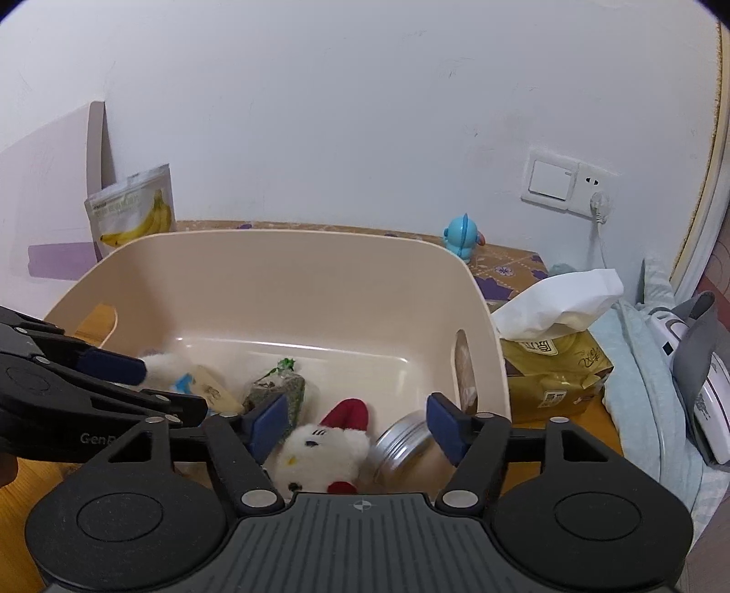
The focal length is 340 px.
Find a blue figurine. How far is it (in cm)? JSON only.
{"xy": [463, 237], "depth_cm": 43.9}
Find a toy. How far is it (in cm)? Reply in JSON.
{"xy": [326, 449], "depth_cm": 19.1}
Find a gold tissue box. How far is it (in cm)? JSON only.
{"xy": [554, 365], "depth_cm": 23.8}
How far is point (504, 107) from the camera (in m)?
0.397
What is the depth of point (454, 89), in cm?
39.5
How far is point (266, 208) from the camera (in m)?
0.555
